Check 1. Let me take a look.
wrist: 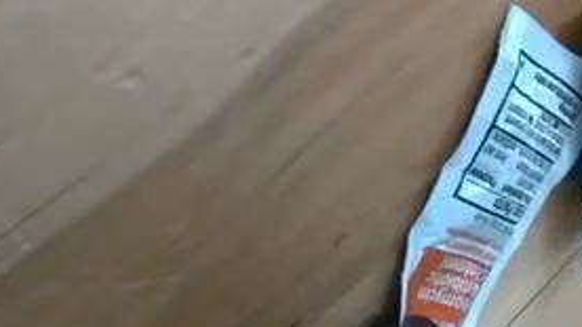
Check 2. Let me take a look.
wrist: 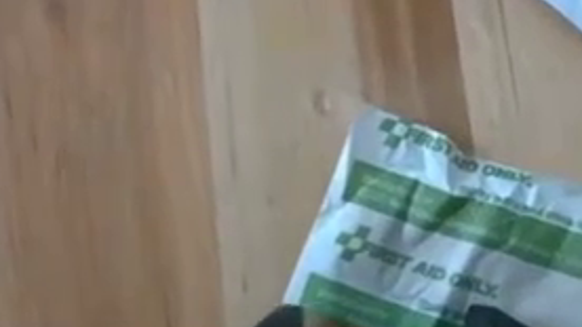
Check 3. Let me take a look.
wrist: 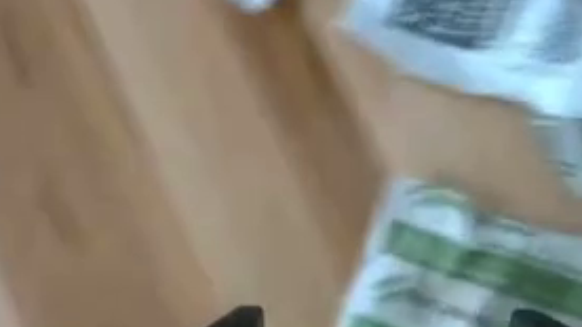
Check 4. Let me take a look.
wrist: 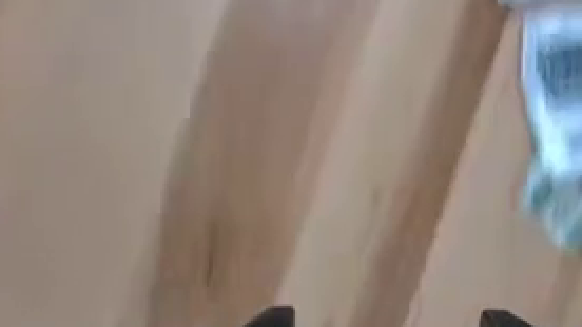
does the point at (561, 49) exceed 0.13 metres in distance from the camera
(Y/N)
Y

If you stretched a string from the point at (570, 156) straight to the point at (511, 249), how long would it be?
0.038 metres

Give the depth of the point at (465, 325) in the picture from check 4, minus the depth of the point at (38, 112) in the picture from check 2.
0.128 metres

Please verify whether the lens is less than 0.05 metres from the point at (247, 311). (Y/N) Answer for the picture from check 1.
N

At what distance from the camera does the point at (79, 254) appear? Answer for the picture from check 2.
0.093 metres

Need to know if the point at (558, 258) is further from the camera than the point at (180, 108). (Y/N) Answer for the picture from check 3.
N

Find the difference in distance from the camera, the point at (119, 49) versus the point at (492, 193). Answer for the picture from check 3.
0.028 metres

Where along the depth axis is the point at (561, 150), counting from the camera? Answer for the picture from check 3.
0.125 metres

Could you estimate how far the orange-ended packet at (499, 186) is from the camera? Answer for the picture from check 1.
0.103 metres

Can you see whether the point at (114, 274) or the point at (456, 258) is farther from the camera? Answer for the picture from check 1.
the point at (456, 258)

